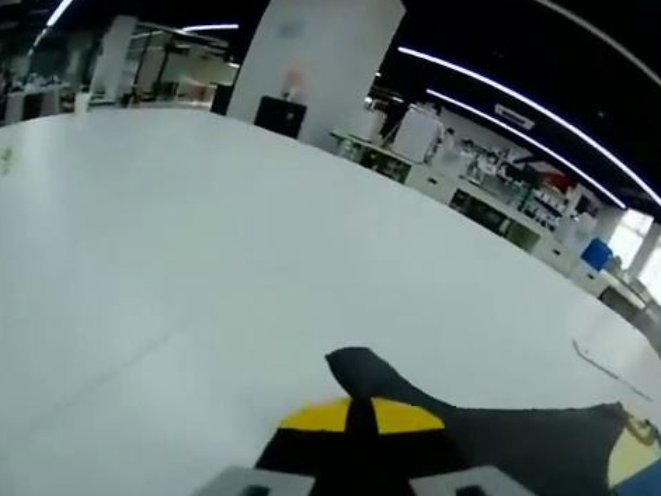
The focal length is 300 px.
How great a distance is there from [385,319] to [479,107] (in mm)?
6773

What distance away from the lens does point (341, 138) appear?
279.6cm

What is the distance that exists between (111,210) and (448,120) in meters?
6.79

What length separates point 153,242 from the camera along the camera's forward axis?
0.27 metres

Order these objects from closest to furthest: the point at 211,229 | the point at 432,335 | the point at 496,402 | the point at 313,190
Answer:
the point at 496,402
the point at 432,335
the point at 211,229
the point at 313,190

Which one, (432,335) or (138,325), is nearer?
(138,325)

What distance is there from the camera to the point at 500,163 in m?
5.63

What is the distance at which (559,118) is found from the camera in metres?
3.60

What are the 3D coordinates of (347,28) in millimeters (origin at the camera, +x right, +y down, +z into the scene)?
(100, -2085, 2245)

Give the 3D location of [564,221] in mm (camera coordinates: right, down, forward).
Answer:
(2074, -297, 2039)

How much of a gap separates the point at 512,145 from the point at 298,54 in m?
5.44

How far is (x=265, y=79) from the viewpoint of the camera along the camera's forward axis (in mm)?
2402

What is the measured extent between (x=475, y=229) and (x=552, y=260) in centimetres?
173.1

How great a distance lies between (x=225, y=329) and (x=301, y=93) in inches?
100.06

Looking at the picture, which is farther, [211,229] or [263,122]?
[263,122]

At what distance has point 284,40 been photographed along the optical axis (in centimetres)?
225.3

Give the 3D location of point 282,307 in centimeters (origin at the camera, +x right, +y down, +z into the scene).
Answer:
(-4.2, 5.1, 25.4)

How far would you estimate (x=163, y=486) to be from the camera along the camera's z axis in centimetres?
9.3

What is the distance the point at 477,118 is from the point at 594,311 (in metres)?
6.31

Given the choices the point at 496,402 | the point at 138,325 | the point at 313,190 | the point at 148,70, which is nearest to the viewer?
the point at 138,325

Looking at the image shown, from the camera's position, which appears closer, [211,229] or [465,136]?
[211,229]

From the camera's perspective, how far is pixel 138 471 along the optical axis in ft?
0.31

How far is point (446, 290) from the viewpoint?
39.0cm
